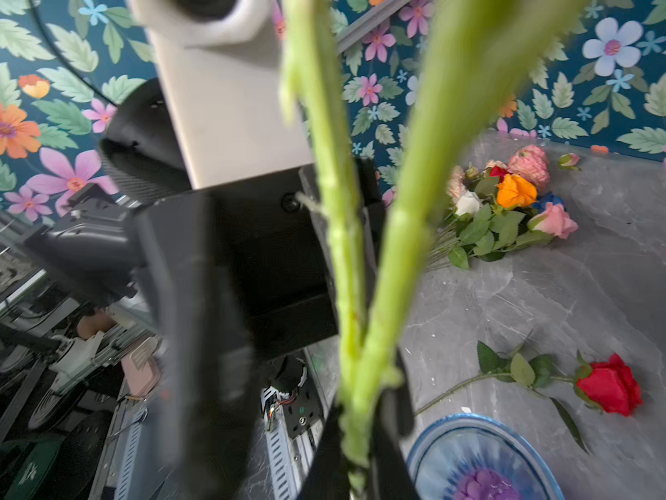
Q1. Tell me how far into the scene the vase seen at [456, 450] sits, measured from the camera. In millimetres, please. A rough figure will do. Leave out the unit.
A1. 211

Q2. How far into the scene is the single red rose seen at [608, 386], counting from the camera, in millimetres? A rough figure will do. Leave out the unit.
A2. 293

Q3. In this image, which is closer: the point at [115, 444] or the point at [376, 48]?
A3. point at [376, 48]

